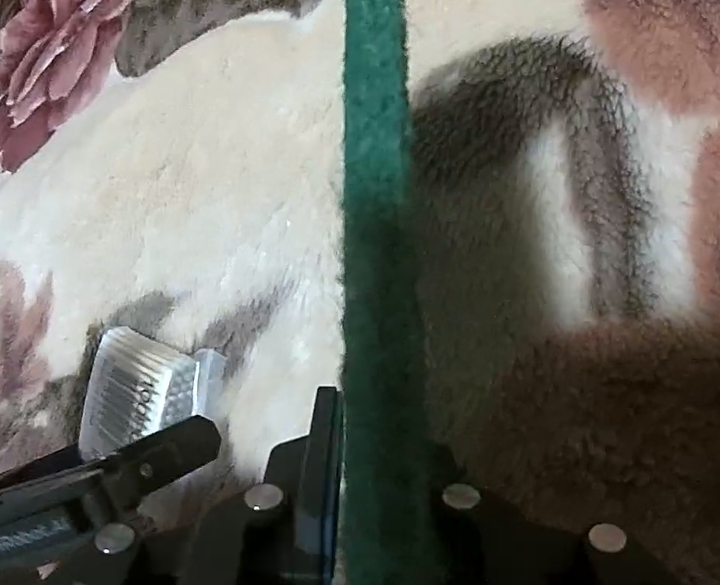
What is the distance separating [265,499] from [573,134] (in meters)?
0.121

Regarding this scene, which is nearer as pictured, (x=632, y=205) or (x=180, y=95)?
(x=632, y=205)

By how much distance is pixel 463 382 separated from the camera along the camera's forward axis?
0.125 m

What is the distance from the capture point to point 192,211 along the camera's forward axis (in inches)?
8.19

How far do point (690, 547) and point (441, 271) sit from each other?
10.1 centimetres

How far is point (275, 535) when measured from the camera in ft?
0.239

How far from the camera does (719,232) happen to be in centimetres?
9.7

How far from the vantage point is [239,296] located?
0.605 ft

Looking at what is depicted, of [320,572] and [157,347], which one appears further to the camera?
[157,347]

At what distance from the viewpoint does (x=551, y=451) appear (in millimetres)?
107

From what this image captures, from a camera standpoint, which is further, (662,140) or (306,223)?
(306,223)

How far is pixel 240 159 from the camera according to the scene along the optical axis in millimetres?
199

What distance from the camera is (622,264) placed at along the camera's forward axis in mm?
109

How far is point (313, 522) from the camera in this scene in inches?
2.87

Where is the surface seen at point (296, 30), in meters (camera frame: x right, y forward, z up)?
(-0.030, 0.206, 0.127)

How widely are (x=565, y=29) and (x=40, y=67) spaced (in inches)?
28.55

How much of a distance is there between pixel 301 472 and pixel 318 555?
0.068ft

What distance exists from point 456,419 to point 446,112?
9.5 cm

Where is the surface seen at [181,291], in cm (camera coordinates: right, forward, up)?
(-7.9, 20.3, 0.1)

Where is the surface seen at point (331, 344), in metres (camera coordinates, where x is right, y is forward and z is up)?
(-0.009, 0.156, -0.017)

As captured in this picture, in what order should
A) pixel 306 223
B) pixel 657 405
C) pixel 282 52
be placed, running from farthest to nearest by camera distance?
pixel 282 52, pixel 306 223, pixel 657 405

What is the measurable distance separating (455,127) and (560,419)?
92 millimetres

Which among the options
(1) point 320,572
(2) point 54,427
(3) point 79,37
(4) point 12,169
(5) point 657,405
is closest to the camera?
(1) point 320,572
